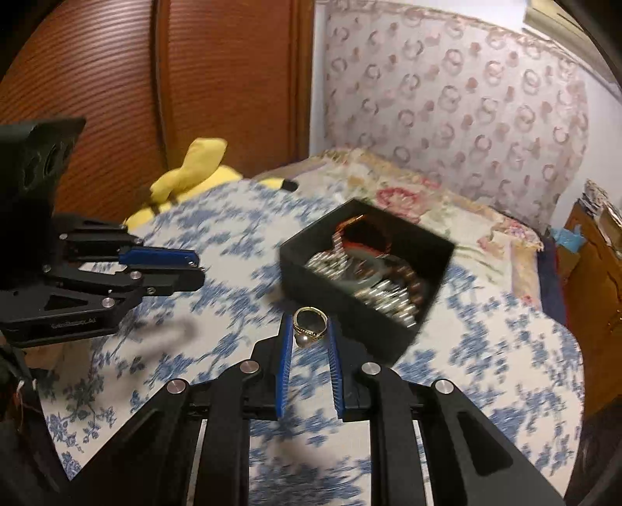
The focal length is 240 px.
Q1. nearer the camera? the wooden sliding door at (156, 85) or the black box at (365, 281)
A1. black box

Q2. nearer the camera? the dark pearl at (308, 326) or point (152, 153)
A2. dark pearl at (308, 326)

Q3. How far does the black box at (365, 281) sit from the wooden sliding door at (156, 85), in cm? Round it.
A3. 88

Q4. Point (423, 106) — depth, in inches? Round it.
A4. 55

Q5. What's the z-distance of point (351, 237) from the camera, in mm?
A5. 285

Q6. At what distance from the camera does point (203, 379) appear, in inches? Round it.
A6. 6

